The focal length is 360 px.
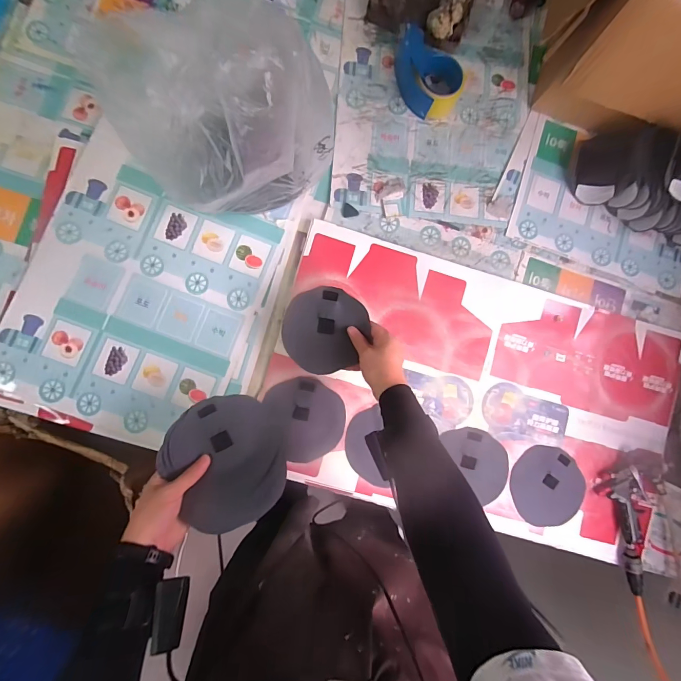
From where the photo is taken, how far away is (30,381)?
610 millimetres

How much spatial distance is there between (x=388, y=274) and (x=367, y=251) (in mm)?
58

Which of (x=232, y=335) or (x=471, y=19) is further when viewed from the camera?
(x=471, y=19)

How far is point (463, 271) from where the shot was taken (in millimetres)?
697

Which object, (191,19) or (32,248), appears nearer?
(191,19)

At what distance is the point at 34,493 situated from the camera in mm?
1036

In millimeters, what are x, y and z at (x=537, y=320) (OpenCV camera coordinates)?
(388, -40, 709)

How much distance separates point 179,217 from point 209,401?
355 mm

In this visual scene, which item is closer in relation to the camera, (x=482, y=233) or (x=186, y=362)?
(x=186, y=362)

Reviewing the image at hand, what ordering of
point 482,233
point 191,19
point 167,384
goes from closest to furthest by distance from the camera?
point 191,19 < point 167,384 < point 482,233

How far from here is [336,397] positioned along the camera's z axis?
654 millimetres

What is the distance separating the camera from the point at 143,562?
43.5 centimetres

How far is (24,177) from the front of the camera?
640 millimetres

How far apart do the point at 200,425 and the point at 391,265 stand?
0.428 meters

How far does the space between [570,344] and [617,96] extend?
18.50 inches

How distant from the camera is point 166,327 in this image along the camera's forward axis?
0.643 metres

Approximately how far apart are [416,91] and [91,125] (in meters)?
0.614

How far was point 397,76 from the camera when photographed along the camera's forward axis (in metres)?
0.718

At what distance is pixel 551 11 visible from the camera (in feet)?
2.212

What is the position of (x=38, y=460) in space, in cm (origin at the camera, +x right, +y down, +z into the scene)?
(-85.8, 34.0, 102.0)

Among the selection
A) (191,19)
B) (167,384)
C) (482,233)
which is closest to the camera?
(191,19)

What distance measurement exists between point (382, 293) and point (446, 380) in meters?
0.204

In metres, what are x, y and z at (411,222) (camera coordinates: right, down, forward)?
(0.139, -0.230, 0.702)
